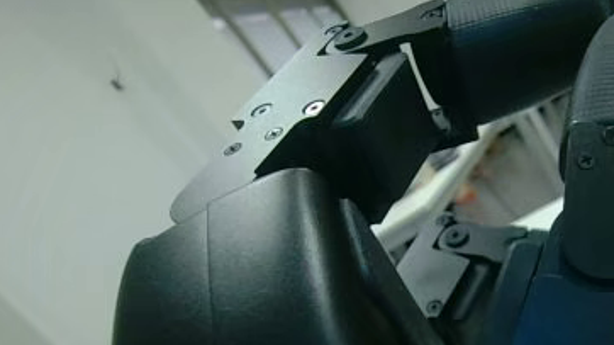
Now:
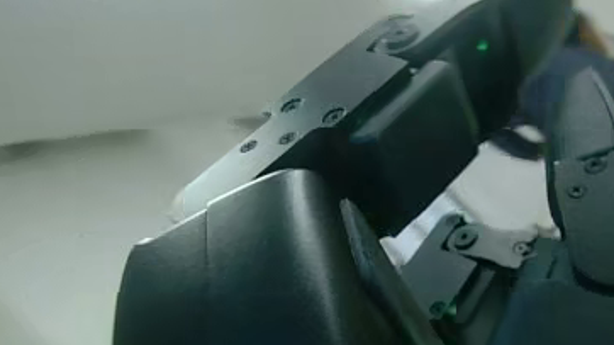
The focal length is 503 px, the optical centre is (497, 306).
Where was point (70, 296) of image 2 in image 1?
out of view
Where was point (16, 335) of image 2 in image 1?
out of view
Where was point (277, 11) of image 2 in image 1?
out of view
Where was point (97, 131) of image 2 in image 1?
out of view
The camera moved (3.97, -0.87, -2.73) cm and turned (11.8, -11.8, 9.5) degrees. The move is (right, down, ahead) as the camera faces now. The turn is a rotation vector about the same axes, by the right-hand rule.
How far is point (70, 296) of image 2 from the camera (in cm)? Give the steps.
Same point in image 1: out of view, so can't triangulate
Estimated depth ≈ 183.9 cm
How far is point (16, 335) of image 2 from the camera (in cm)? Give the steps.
Same point in image 1: out of view, so can't triangulate
Estimated depth ≈ 167.8 cm
